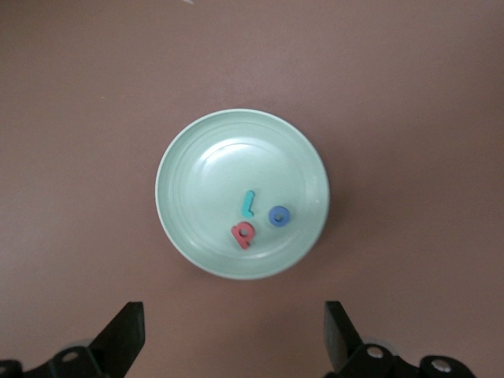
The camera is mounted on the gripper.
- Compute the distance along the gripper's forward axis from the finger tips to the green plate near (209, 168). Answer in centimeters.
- ~20.5 centimeters
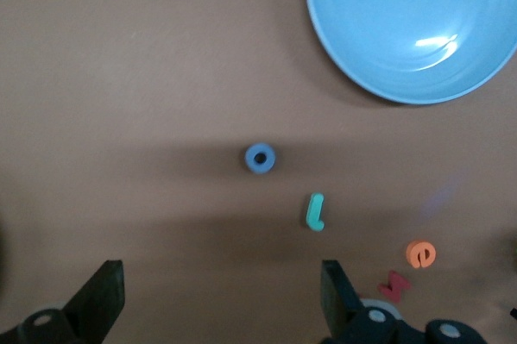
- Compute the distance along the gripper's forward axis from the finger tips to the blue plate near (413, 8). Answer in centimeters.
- ~14.3 centimeters
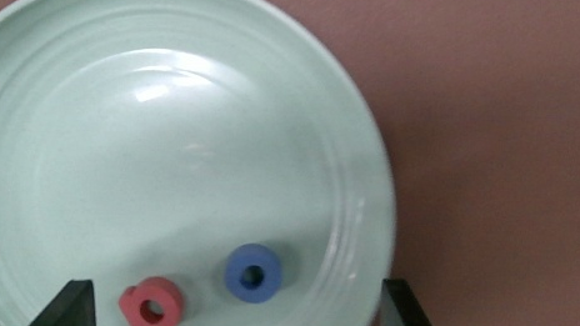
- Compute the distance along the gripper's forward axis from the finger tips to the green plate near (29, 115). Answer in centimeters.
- ~5.1 centimeters
